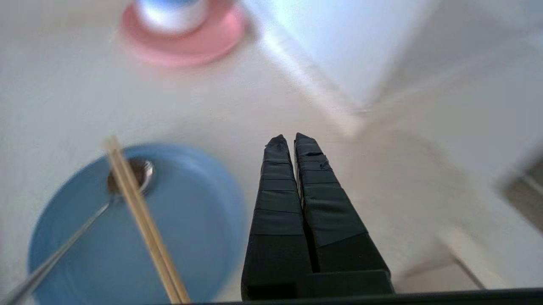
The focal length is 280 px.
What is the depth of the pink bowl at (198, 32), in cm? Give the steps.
True size ≈ 20.3 cm
Opposite edges: (123, 36), (244, 31)
Size in the image = sqrt((244 - 123)^2 + (36 - 31)^2) = 121 px
Depth = focal length * true size / size in the image = 280 * 20.3 / 121 = 47.0 cm
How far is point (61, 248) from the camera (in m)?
0.278
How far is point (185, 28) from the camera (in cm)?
47.5
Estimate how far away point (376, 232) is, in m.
0.343
